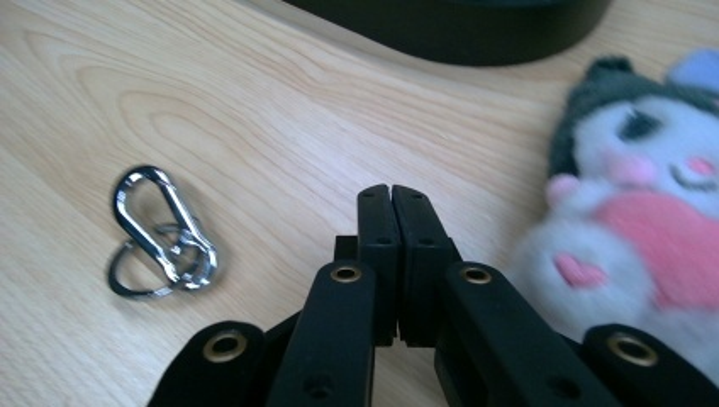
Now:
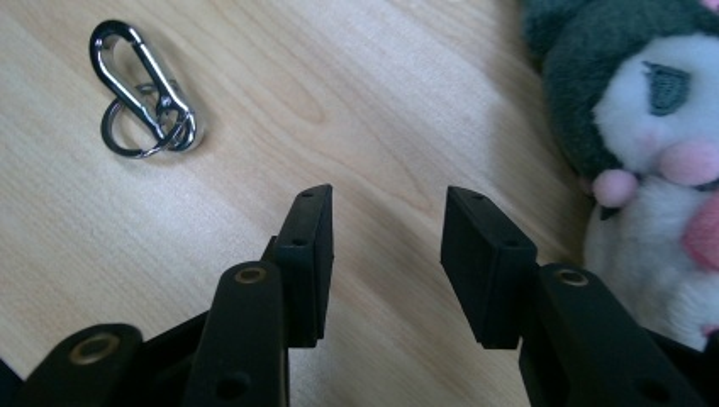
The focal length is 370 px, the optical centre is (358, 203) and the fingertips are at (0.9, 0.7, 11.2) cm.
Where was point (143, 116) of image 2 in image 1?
[157, 255]
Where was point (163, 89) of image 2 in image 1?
[184, 225]
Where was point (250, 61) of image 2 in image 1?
[269, 199]
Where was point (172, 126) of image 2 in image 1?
[187, 265]
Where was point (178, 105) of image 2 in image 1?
[198, 242]
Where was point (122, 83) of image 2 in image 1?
[140, 224]
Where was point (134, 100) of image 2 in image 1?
[150, 240]
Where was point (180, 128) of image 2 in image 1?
[196, 265]
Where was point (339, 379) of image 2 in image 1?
out of view
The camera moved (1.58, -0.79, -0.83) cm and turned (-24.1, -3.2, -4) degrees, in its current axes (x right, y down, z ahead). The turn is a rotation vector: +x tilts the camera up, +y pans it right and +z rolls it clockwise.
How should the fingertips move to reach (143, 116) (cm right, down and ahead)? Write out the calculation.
Match in image 1: (157, 255)
Lens distortion: small
Corrected for the turn = (157, 255) rotated by (24.1, 3.2, 4) degrees = (179, 83)
Parallax in x = 179 - 143 = 36 px
Pixels from centre = 179 - 358 = -179 px
Depth = (focal length · move right - pixels from centre · move ahead) / parallax = (370 · 1.58 - (-179) · (-0.83)) / 36 = (584.6 - 148.57) / 36 = 436.03 / 36 = 12.1 cm
Right of the camera = (x - centre x) · depth / focal length = (143 - 358) · 12.1 / 370 = -7.0 cm
Down from the camera = (y - centre y) · depth / focal length = (116 - 203) · 12.1 / 370 = -2.8 cm
From the fingertips = (right, down, depth) - fingertips = (-7.0, -2.8, 12.1) - (0.9, 0.7, 11.2) = (-7.9, -3.5, 0.9) cm
Would closing now pinch that exact spot? no
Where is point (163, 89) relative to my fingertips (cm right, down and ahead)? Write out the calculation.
Match in image 1: (184, 225)
Lens distortion: small
Corrected for the turn = (184, 225) rotated by (24.1, 3.2, 4) degrees = (202, 52)
Parallax in x = 202 - 163 = 39 px
Pixels from centre = 202 - 358 = -156 px
Depth = (focal length · move right - pixels from centre · move ahead) / parallax = (370 · 1.58 - (-156) · (-0.83)) / 39 = (584.6 - 129.48) / 39 = 455.12 / 39 = 11.7 cm
Right of the camera = (x - centre x) · depth / focal length = (163 - 358) · 11.7 / 370 = -6.2 cm
Down from the camera = (y - centre y) · depth / focal length = (89 - 203) · 11.7 / 370 = -3.6 cm
From the fingertips = (right, down, depth) - fingertips = (-6.2, -3.6, 11.7) - (0.9, 0.7, 11.2) = (-7.1, -4.3, 0.5) cm
Would closing now pinch that exact spot? no
